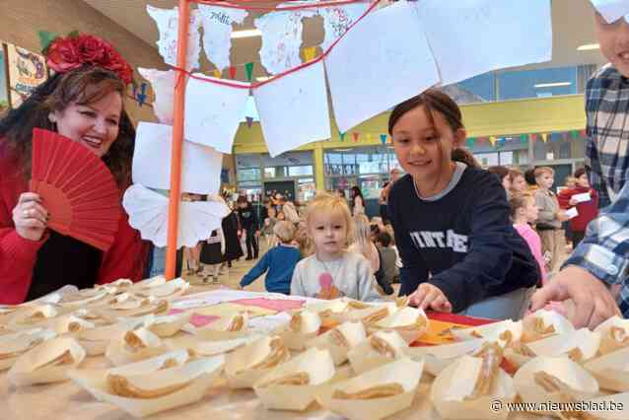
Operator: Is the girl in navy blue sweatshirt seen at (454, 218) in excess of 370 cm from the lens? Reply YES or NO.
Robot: NO
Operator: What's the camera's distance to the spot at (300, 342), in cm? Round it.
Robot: 106 cm.
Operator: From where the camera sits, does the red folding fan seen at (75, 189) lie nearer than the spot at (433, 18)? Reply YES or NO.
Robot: NO
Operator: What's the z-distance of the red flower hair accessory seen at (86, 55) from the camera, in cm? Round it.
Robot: 173 cm.
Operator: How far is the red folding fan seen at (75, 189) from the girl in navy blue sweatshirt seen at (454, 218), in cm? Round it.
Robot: It's about 97 cm.
